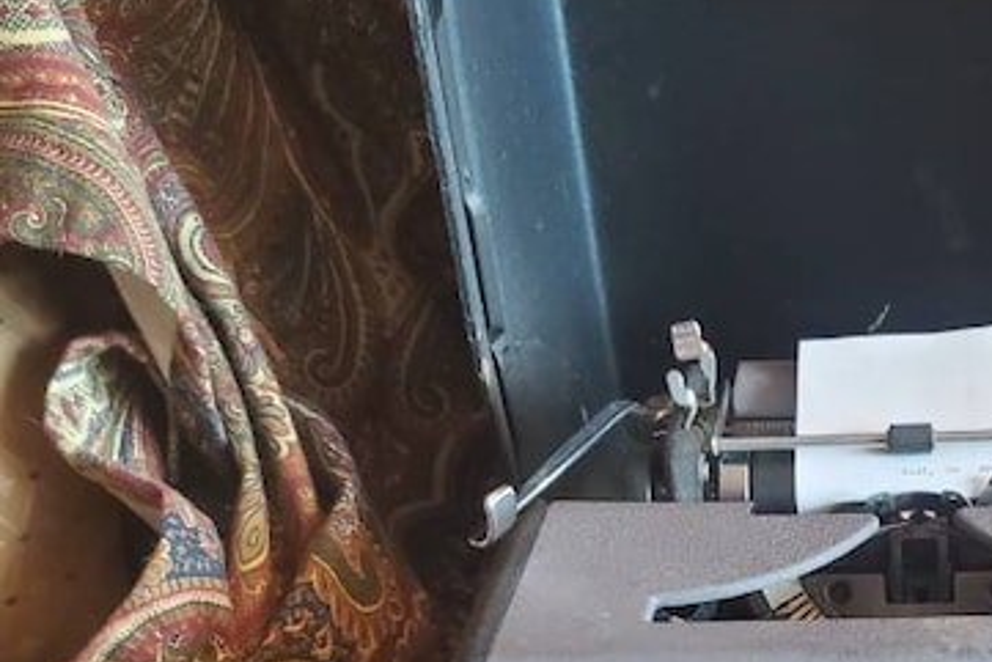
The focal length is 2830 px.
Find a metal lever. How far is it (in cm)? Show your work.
Pixel: (548, 473)
Opposite edges: (471, 542), (633, 399)
Apparent size = √((633 - 471)² + (542 - 399)²) = 216 px
Physical size ≈ 6.7 cm
Depth = focal length · physical size / apparent size = 2830 · 6.7 / 216 = 87.8 cm
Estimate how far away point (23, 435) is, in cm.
94.3
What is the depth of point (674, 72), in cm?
97.9
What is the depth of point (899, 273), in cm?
101.6
